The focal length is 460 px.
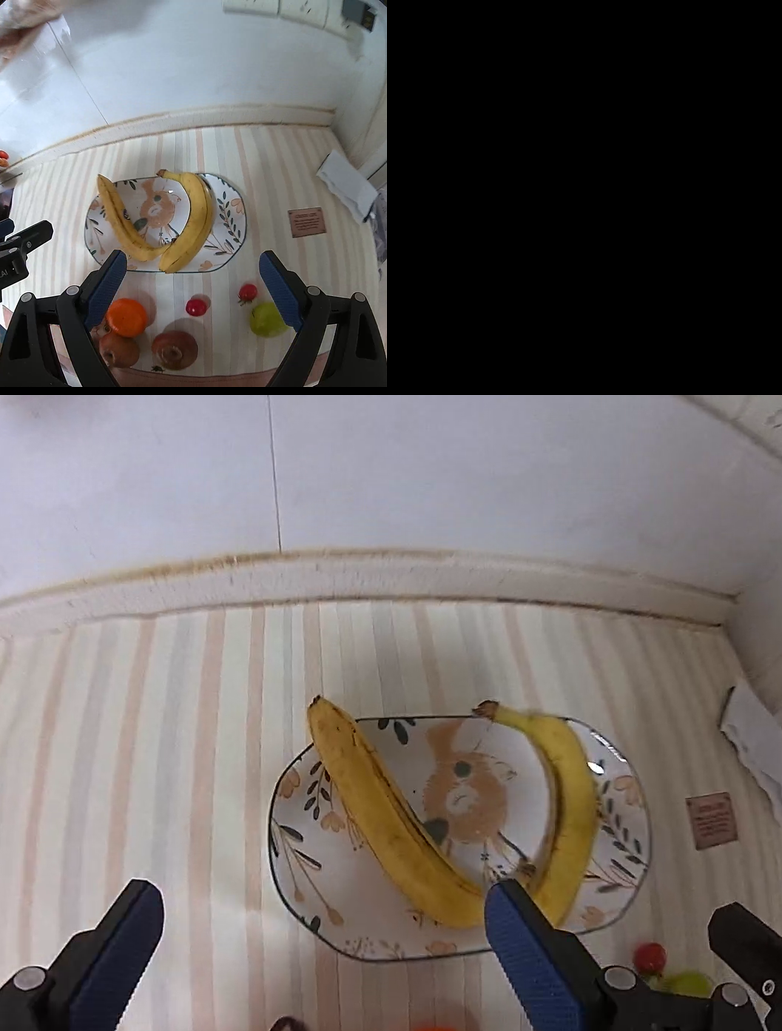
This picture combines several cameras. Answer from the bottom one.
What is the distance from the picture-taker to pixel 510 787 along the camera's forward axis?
12.65 inches

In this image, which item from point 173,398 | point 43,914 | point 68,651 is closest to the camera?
point 173,398

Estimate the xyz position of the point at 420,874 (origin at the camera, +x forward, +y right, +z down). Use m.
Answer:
(0.250, 0.019, 0.092)

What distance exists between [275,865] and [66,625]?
0.30 metres

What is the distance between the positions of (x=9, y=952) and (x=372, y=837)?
0.28 meters

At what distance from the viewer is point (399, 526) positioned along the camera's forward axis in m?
0.35

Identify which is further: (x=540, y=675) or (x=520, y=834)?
(x=540, y=675)

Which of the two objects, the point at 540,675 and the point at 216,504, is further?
the point at 540,675

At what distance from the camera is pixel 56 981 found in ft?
0.18

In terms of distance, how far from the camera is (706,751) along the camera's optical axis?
15.04 inches

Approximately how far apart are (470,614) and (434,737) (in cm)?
14.3

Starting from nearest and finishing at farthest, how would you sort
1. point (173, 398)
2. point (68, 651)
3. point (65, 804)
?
1. point (173, 398)
2. point (65, 804)
3. point (68, 651)

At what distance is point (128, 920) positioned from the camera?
78mm

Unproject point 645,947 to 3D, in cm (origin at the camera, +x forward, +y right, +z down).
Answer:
(27.3, 20.1, 16.8)

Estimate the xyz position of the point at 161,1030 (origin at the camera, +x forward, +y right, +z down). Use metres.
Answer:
(0.211, -0.141, 0.204)

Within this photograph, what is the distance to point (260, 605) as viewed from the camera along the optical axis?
1.243ft

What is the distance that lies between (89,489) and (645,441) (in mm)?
418

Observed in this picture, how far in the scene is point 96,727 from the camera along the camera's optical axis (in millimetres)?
302

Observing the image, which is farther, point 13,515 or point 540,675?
point 540,675

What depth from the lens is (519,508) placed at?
338mm

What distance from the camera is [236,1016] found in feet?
0.74

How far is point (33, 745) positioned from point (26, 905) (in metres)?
0.13

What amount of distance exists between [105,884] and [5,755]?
154 millimetres
